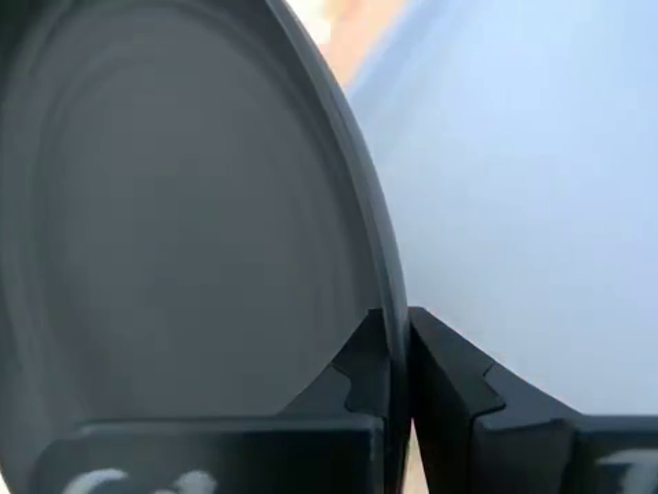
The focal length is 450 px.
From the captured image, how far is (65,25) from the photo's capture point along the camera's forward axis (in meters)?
0.159

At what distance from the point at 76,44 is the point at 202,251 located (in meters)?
0.088

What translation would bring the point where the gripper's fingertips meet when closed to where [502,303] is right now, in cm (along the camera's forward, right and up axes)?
(15.2, 8.7, -1.4)

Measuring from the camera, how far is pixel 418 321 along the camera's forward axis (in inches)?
3.79

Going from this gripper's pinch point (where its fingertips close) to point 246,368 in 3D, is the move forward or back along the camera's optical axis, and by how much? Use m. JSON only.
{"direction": "forward", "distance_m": 0.029}

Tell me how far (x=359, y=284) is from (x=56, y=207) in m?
0.128

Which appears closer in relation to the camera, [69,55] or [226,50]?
[226,50]

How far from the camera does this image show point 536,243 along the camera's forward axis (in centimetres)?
26.6

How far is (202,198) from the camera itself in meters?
0.140

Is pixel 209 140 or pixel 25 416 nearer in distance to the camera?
pixel 209 140

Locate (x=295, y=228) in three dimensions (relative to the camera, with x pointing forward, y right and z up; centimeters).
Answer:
(12.6, -0.9, 0.5)

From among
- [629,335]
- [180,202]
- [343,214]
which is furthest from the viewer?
[629,335]

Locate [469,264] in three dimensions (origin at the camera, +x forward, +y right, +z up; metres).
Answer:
(0.270, 0.087, -0.011)

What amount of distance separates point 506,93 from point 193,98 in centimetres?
23.1

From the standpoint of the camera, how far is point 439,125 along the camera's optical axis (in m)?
0.298

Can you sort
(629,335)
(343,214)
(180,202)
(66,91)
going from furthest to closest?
(629,335) > (66,91) > (180,202) > (343,214)

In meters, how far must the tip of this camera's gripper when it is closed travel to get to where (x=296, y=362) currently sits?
0.035

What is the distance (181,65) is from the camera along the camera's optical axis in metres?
0.141

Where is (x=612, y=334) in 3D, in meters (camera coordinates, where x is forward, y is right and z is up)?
(0.244, 0.163, -0.050)

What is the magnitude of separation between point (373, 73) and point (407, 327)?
0.871ft

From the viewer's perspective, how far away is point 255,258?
13.3 cm

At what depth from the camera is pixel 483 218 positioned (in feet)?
0.904

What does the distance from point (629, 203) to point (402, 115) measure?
0.155m

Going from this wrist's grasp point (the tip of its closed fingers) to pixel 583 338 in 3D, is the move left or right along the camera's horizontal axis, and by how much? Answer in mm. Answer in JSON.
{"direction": "right", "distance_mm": 130}

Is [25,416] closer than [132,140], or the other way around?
[132,140]

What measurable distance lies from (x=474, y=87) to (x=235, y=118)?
0.222 m

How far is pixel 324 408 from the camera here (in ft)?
0.199
